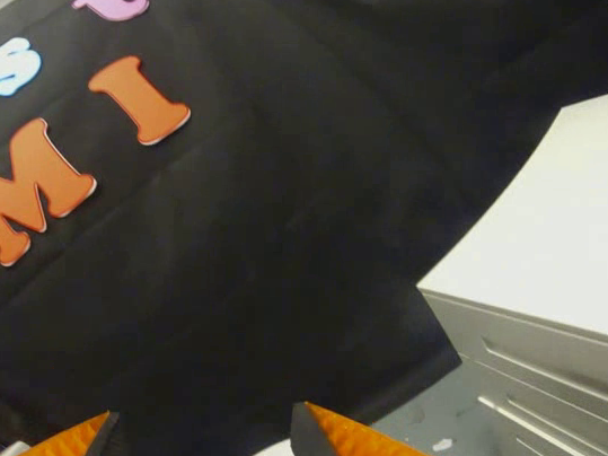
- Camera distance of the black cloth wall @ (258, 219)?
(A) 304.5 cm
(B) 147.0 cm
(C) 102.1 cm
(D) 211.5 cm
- C
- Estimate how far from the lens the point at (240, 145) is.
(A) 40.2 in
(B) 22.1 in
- A
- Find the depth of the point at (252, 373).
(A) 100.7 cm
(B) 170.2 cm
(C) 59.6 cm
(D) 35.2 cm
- A
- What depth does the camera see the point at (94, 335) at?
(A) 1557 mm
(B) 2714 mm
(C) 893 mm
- C
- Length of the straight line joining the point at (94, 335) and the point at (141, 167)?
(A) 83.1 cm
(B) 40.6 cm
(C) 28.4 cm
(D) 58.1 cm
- D
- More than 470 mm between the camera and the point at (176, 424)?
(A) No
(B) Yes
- B
